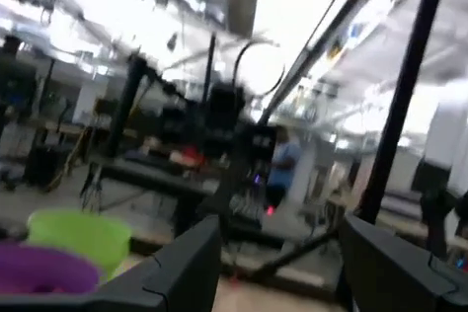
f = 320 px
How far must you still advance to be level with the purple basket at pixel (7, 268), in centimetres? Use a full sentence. In the gripper's forward direction, the gap from the tips to the purple basket at pixel (7, 268) measures 20.4 centimetres.
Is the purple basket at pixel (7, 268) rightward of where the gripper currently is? No.
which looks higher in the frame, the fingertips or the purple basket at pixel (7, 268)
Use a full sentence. The fingertips are higher in the frame.
